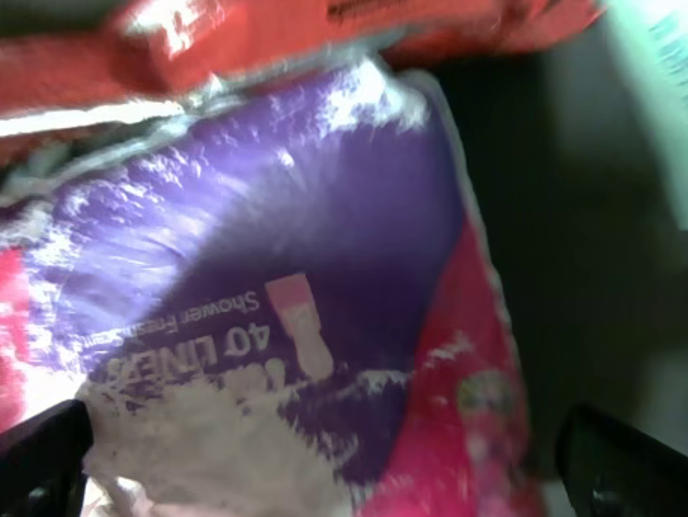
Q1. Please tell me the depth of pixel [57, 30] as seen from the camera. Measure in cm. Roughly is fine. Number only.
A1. 12

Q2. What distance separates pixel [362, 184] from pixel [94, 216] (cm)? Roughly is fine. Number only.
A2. 5

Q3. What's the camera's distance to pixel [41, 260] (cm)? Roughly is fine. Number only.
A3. 9

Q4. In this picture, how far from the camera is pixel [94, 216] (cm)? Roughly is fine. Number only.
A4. 9

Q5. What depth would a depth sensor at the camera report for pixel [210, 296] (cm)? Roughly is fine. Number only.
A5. 9

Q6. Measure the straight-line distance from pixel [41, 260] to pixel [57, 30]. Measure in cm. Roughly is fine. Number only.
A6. 7

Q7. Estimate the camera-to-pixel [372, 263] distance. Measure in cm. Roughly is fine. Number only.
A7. 9

